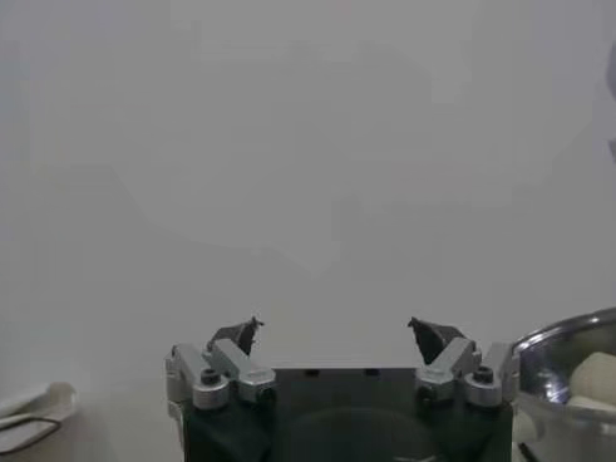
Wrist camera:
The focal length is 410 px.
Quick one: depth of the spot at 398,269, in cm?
68
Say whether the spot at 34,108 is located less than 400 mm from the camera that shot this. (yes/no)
No.
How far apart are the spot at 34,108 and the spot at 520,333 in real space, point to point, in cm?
92
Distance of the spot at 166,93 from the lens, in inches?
28
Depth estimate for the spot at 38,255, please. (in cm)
73
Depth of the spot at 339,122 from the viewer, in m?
0.70
